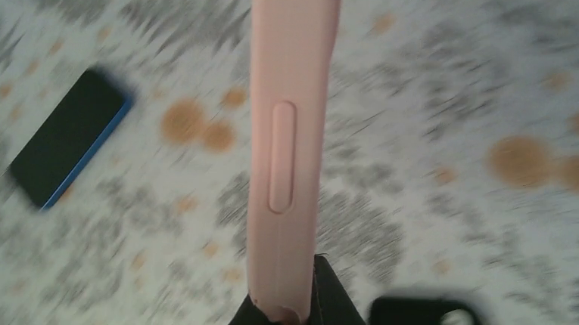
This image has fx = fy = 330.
(1) What's the distance to the dark phone located at (88, 114) from the camera position? Answer in a sentence.
Solution: Seen from the camera, the dark phone located at (88, 114) lies at a depth of 323 millimetres.
(2) At what distance from the camera does the pale pink case appear? Answer in a sentence.
Solution: From the look of it, the pale pink case is 52 millimetres from the camera.
(3) Check the length of the dark phone located at (88, 114). Answer in a sentence.
Solution: The physical length of the dark phone located at (88, 114) comes to roughly 142 millimetres.
(4) Tell me how far it is between the dark phone located at (88, 114) and the pale pink case located at (295, 1). Answer in a sentence.
Solution: As the crow flies, the dark phone located at (88, 114) to the pale pink case located at (295, 1) is 340 millimetres.
